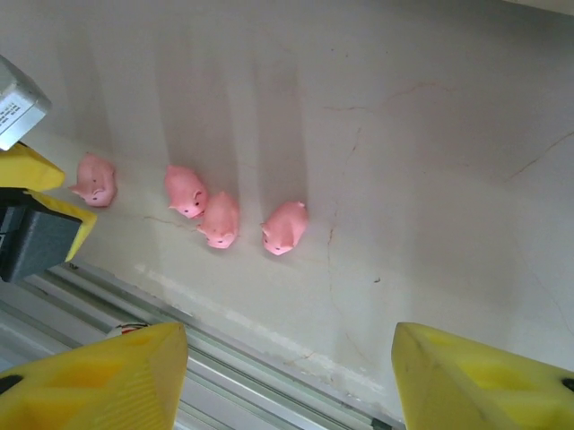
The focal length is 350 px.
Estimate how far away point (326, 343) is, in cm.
29.8
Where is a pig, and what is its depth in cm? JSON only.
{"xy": [283, 227], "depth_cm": 28.1}
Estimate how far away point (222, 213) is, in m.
0.290
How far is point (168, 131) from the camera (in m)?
0.325
